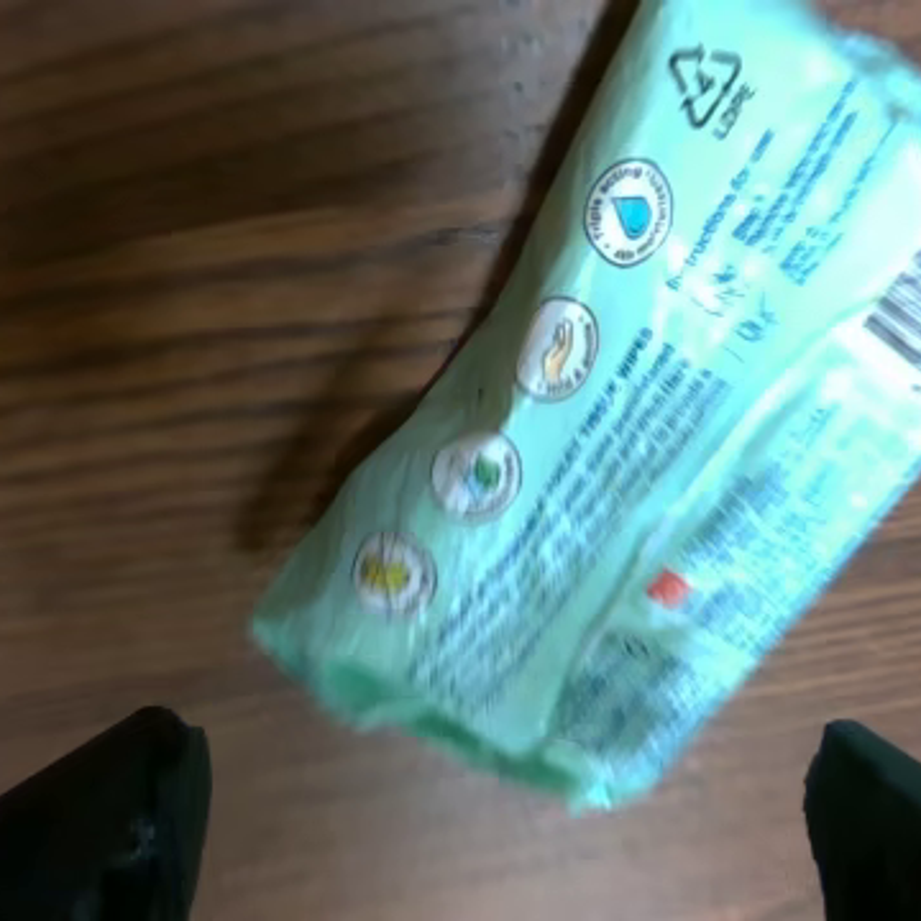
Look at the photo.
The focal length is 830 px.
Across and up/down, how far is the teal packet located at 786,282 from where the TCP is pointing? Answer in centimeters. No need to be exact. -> Adjust 4 centimetres to the right and 5 centimetres up.
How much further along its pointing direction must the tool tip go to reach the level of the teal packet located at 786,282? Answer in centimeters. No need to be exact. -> About 4 centimetres along the axis.
